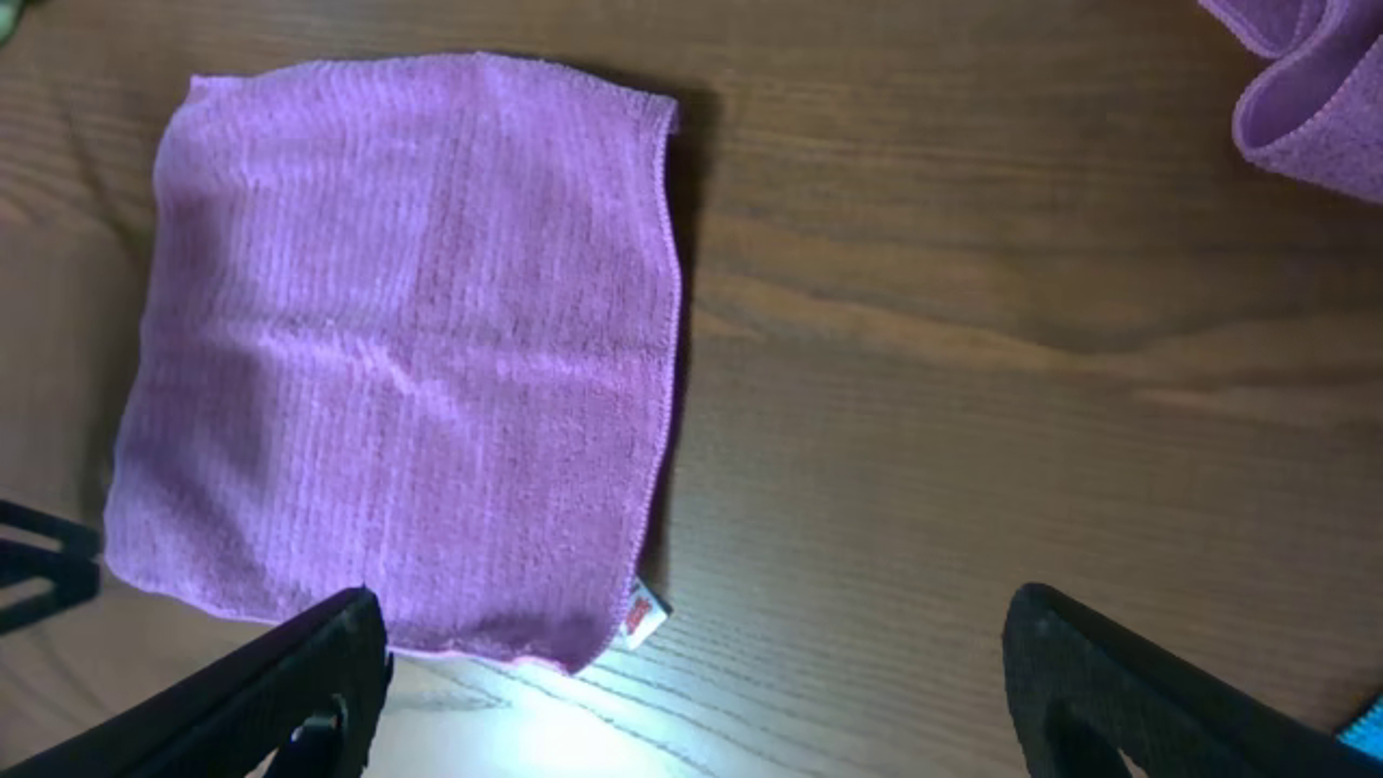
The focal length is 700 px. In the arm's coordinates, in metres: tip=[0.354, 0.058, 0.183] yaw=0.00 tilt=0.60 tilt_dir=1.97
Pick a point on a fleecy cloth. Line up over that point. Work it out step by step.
Fleecy cloth: at (396, 422)
Where the gripper would land: (810, 530)
Offset right in the picture ~ -0.194 m
Offset up in the picture ~ 0.045 m
Picture right, in the arm's axes = (cos(yaw), sin(yaw)) = (cos(0.00), sin(0.00)) = (1.000, 0.000)
Picture up, in the arm's axes = (-sin(yaw), cos(yaw)) = (0.000, 1.000)
Move = offset right * picture right + offset up * picture up = -0.194 * (1.000, 0.000) + 0.045 * (0.000, 1.000) = (-0.194, 0.045) m
Goal = tip + move = (0.354, 0.058) + (-0.194, 0.045) = (0.160, 0.103) m
Distance to move = sqrt((-0.194)**2 + 0.045**2) = 0.199 m
Lined up before moving (within 0.02 m)? 0.199 >= 0.02, so no
